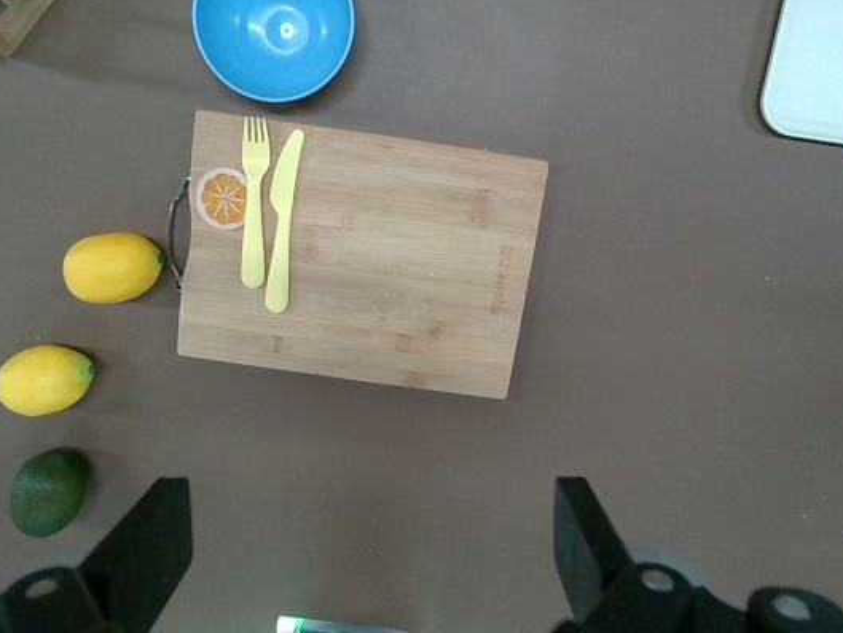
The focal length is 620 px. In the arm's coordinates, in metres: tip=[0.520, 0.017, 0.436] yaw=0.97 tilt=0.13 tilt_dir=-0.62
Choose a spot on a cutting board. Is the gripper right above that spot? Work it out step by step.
Cutting board: at (413, 233)
Going straight down, the gripper lands at: (403, 225)
Offset right in the picture ≈ 0.010 m
Offset up in the picture ≈ -0.008 m
Picture right, in the arm's axes = (cos(yaw), sin(yaw)) = (cos(0.97), sin(0.97)) = (0.565, 0.825)
Picture up, in the arm's axes = (-sin(yaw), cos(yaw)) = (-0.825, 0.565)
Move = offset right · picture right + offset up · picture up = 0.010 · (0.565, 0.825) + (-0.008) · (-0.825, 0.565) = (0.012, 0.004) m
Target = tip + move = (0.520, 0.017) + (0.012, 0.004) = (0.532, 0.021) m
Length of the move = √(0.012² + 0.004²) = 0.013 m
Lined up (within 0.02 m)? 0.013 < 0.02, so yes
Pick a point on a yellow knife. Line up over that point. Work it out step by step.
Yellow knife: at (282, 190)
Going straight down, the gripper lands at: (403, 225)
Offset right in the picture ≈ -0.111 m
Offset up in the picture ≈ 0.036 m
Picture right, in the arm's axes = (cos(yaw), sin(yaw)) = (cos(0.97), sin(0.97)) = (0.565, 0.825)
Picture up, in the arm's axes = (-sin(yaw), cos(yaw)) = (-0.825, 0.565)
Move = offset right · picture right + offset up · picture up = -0.111 · (0.565, 0.825) + 0.036 · (-0.825, 0.565) = (-0.092, -0.071) m
Target = tip + move = (0.520, 0.017) + (-0.092, -0.071) = (0.428, -0.054) m
Length of the move = √((-0.092)² + (-0.071)²) = 0.116 m
Lined up to begin with (within 0.02 m)? 0.116 ≥ 0.02, so no
